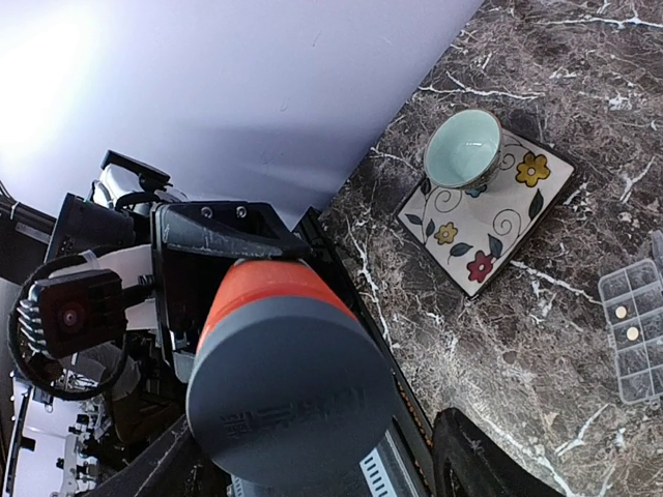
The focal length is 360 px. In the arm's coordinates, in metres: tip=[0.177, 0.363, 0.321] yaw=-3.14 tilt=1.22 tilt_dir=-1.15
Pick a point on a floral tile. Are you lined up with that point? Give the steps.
Floral tile: pixel (472, 230)
Going straight down, the gripper lands at: (323, 429)
Offset right in the picture ≈ -0.053 m (as if seen from straight overhead; perspective puts the point's pixel right of the landing spot)
Offset up in the picture ≈ 0.251 m
Picture right, in the arm's axes = (cos(yaw), sin(yaw)) = (cos(-3.14), sin(-3.14)) = (-1.000, -0.002)
Picture up, in the arm's axes = (-sin(yaw), cos(yaw)) = (0.002, -1.000)
Move = offset right * picture right + offset up * picture up = -0.053 * (-1.000, -0.002) + 0.251 * (0.002, -1.000) = (0.054, -0.251) m
New position = tip + move = (0.177, 0.363) + (0.054, -0.251) = (0.231, 0.112) m
Length of the move = sqrt(0.054^2 + (-0.251)^2) = 0.257 m
Lined up (within 0.02 m)? 0.257 >= 0.02, so no
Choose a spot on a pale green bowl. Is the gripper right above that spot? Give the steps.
Pale green bowl: pixel (463, 150)
Going straight down, the gripper lands at: (323, 429)
Offset right in the picture ≈ -0.016 m (as if seen from straight overhead; perspective puts the point's pixel right of the landing spot)
Offset up in the picture ≈ 0.348 m
Picture right, in the arm's axes = (cos(yaw), sin(yaw)) = (cos(-3.14), sin(-3.14)) = (-1.000, -0.002)
Picture up, in the arm's axes = (-sin(yaw), cos(yaw)) = (0.002, -1.000)
Move = offset right * picture right + offset up * picture up = -0.016 * (-1.000, -0.002) + 0.348 * (0.002, -1.000) = (0.017, -0.348) m
New position = tip + move = (0.177, 0.363) + (0.017, -0.348) = (0.194, 0.015) m
Length of the move = sqrt(0.017^2 + (-0.348)^2) = 0.348 m
Lined up (within 0.02 m)? 0.348 >= 0.02, so no
